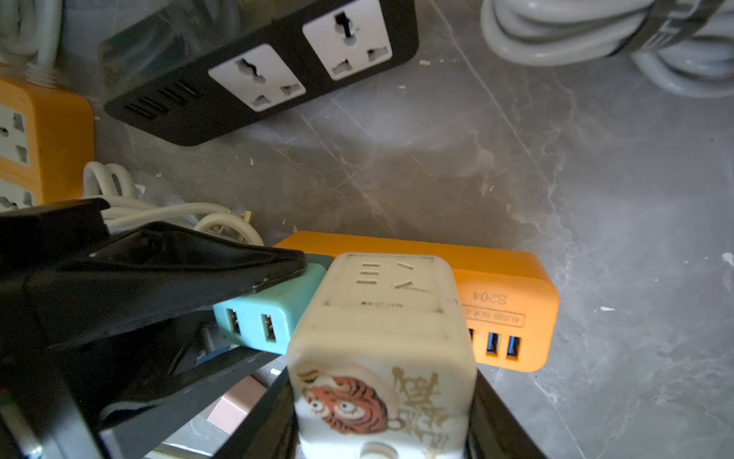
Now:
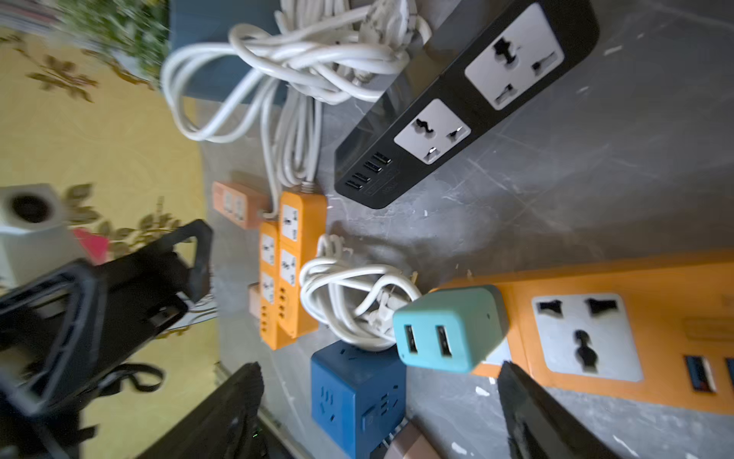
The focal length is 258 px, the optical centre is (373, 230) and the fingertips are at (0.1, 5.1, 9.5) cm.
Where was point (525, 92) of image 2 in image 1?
[359, 72]
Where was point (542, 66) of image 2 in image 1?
[375, 54]
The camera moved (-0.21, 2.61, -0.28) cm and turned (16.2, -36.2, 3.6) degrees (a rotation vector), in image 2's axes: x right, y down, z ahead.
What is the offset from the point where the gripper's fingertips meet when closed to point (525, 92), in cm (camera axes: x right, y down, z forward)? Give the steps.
Same point in image 1: (359, 72)
Lens distortion: small
With the camera's turn undone = (359, 72) rotated by (-16.2, 36.2, -3.6) degrees = (523, 140)
Shift in y = 140 − 92 = 48 px
Pixels from centre = 140 − 230 = -90 px
Depth = (focal length × move down − pixels from centre × move ahead) / shift = (258 × 2.61 − (-90) × (-0.28)) / 48 = (673.38 − 25.2) / 48 = 648.18 / 48 = 13.5 cm
Right of the camera ≈ 8.0 cm
Down from the camera ≈ -6.7 cm
From the fingertips = (right, down, depth) − fingertips = (8.0, -6.7, 13.5) − (0.1, 5.1, 9.5) = (7.9, -11.8, 4.0) cm
Between the fingers? no
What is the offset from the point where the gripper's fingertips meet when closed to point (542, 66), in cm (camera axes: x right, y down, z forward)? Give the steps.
Same point in image 1: (375, 54)
Lens distortion: small
With the camera's turn undone = (375, 54) rotated by (-16.2, 36.2, -3.6) degrees = (539, 118)
Shift in y = 118 − 66 = 52 px
Pixels from centre = 118 − 230 = -112 px
Depth = (focal length × move down − pixels from centre × move ahead) / shift = (258 × 2.61 − (-112) × (-0.28)) / 52 = (673.38 − 31.36) / 52 = 642.02 / 52 = 12.3 cm
Right of the camera ≈ 8.1 cm
Down from the camera ≈ -7.3 cm
From the fingertips = (right, down, depth) − fingertips = (8.1, -7.3, 12.3) − (0.1, 5.1, 9.5) = (8.0, -12.4, 2.8) cm
Between the fingers? no
